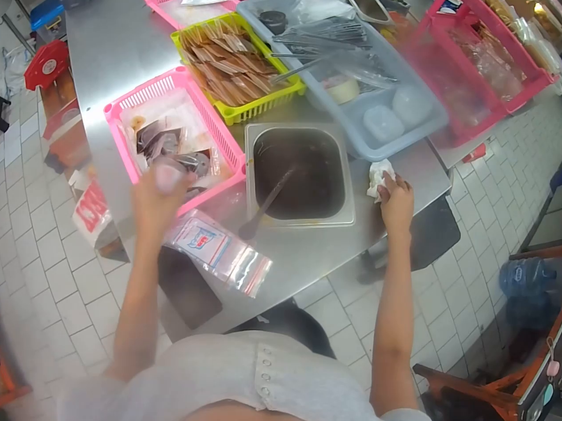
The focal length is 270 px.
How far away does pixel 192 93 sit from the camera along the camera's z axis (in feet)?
1.656

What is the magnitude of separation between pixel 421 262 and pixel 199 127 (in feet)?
2.781

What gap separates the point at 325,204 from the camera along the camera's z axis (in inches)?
18.35

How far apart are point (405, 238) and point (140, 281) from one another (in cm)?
42.9

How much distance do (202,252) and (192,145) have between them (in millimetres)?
213

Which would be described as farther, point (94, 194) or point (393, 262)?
point (94, 194)

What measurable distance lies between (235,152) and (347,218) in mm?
229

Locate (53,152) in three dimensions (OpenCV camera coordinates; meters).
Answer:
(-0.703, -0.203, 0.617)

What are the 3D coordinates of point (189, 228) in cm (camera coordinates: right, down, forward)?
(-15.6, 3.0, 44.7)

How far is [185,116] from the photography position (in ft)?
1.700

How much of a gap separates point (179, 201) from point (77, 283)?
1190 millimetres

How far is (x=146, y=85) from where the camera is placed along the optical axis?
0.476 metres

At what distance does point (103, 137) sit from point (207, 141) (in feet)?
0.778

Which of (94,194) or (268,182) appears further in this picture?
(94,194)

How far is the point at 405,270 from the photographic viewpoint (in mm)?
425

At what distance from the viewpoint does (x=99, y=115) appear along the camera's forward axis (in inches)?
19.27

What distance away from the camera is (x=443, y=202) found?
3.055 feet

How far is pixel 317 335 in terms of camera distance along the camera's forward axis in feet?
1.812

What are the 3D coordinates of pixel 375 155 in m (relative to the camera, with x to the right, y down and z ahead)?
(0.167, -0.098, 0.451)

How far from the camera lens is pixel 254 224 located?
1.267 feet
